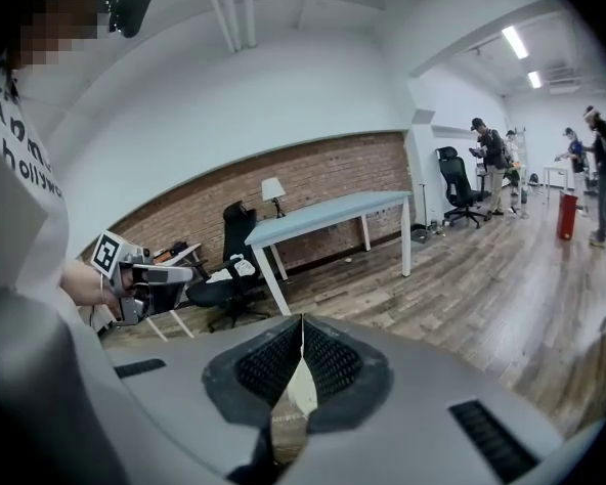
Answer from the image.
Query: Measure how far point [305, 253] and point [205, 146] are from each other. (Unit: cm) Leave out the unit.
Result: 159
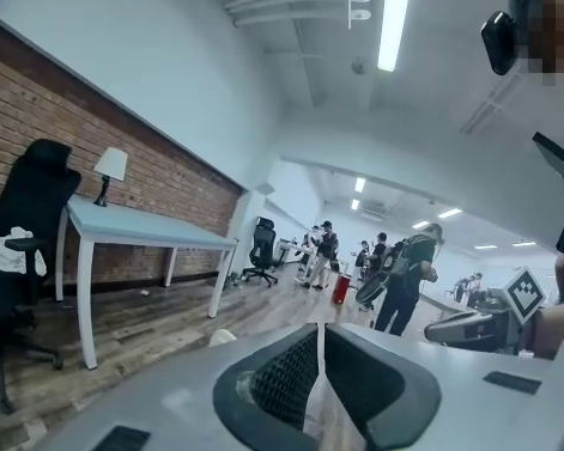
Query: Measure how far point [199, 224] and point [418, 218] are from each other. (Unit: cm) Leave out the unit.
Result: 555
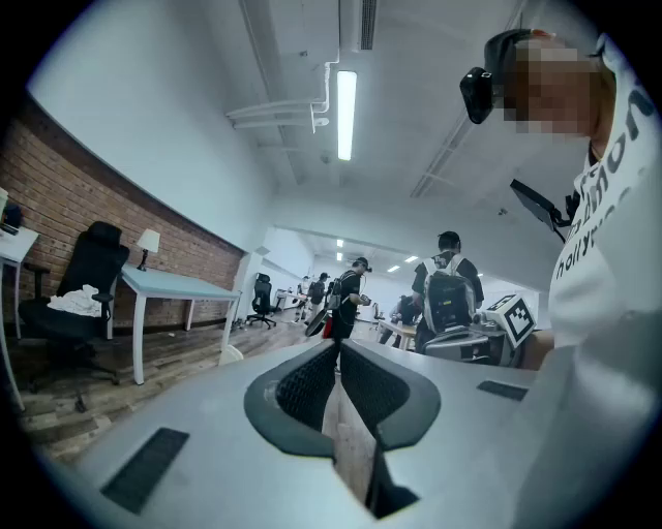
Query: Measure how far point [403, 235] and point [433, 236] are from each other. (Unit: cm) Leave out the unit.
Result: 68
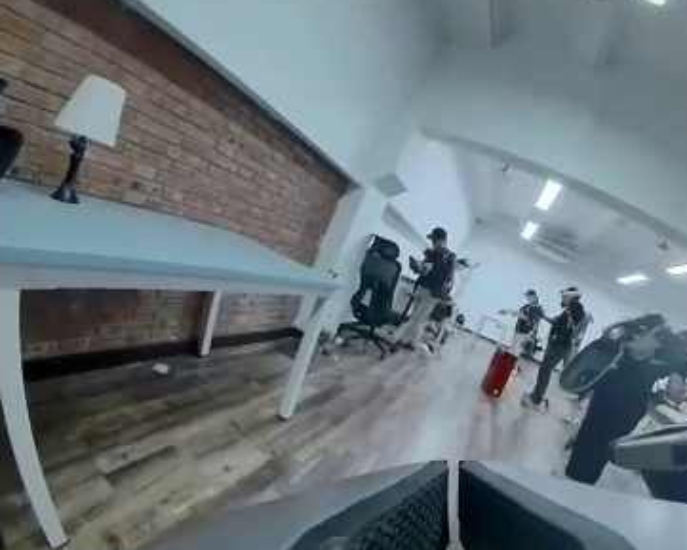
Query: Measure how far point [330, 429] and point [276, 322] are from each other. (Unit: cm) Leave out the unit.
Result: 116
